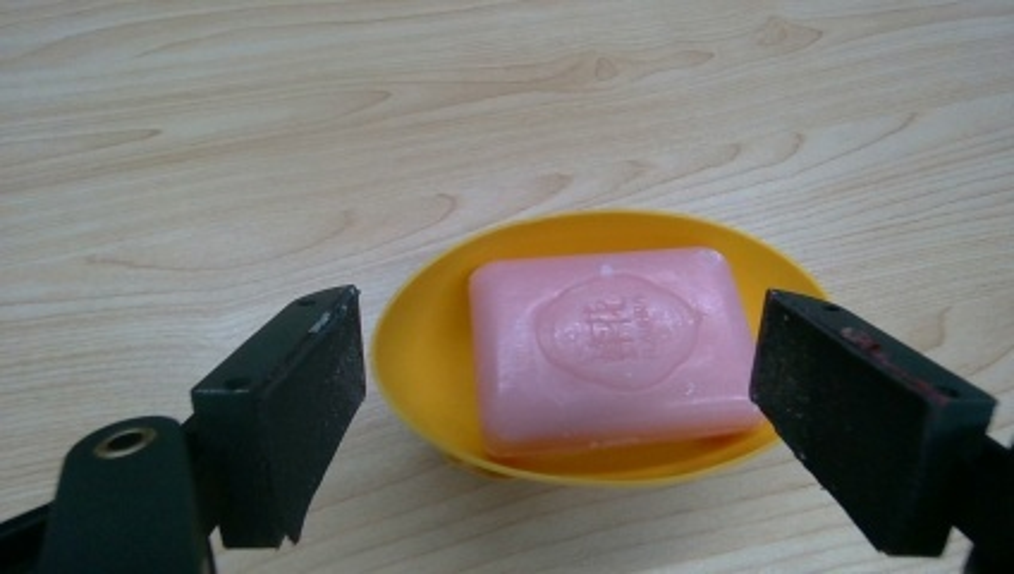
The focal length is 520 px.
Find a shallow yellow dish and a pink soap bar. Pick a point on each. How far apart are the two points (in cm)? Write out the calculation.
Shallow yellow dish: pixel (424, 328), depth ≈ 14.8 cm
Pink soap bar: pixel (611, 331), depth ≈ 13.7 cm
Offset across the image ≈ 5.1 cm
Depth offset = 14.8 − 13.7 = 1.1 cm
Straight-line distance = √(offset across the image² + depth offset²) = √(5.1² + 1.1²) = 5.2 cm
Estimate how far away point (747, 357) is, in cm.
13.5
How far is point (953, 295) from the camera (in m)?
0.214
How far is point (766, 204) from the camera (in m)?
0.227
